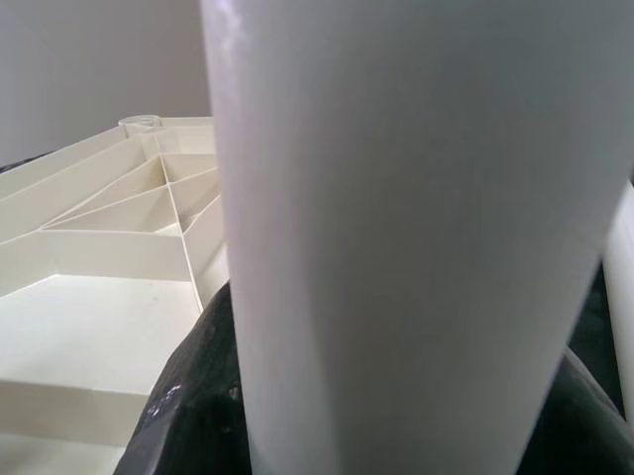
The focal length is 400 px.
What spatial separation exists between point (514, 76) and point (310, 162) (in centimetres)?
2.4

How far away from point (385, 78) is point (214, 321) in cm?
4.7

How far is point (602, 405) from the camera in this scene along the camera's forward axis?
0.061m

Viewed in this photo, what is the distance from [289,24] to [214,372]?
0.049 metres

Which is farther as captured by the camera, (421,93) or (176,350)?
(176,350)

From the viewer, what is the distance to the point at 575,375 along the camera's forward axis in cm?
6.4

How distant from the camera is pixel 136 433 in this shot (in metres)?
0.058

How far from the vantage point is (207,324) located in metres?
0.067

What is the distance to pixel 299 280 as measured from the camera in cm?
5.4

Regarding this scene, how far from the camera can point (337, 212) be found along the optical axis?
5.0 centimetres

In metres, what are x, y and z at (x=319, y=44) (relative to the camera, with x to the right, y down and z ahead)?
(0.000, -0.021, 0.044)

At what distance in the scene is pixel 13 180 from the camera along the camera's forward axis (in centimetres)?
33.2

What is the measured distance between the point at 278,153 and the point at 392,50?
0.058 ft

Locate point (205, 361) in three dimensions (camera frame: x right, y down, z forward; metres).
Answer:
(-0.017, 0.020, 0.062)

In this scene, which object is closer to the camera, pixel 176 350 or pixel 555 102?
pixel 555 102

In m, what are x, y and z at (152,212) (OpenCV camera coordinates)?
(-0.125, -0.016, 0.301)

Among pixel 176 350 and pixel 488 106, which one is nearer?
pixel 488 106

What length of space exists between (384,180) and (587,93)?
2.4cm

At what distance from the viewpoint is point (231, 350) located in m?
0.064

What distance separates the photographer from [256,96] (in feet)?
0.161
